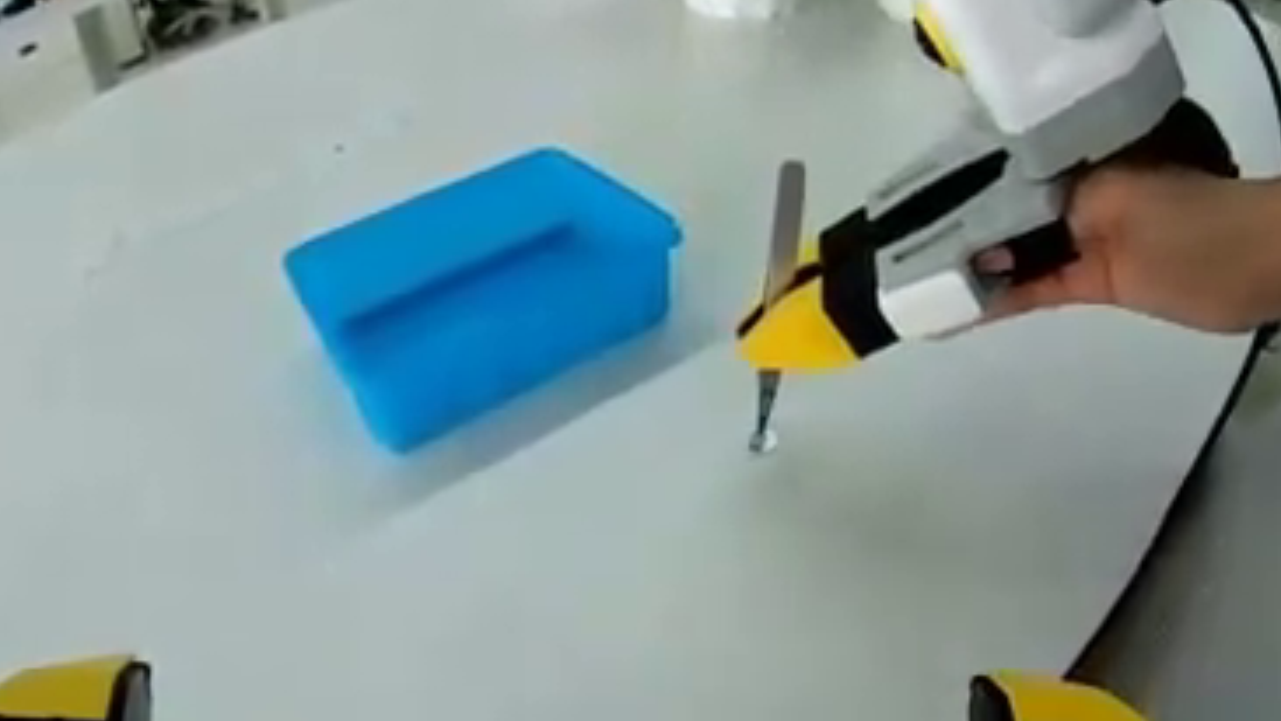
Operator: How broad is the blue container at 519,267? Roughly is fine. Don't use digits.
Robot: eighteen centimetres
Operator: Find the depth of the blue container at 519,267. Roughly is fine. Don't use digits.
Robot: forty-two centimetres
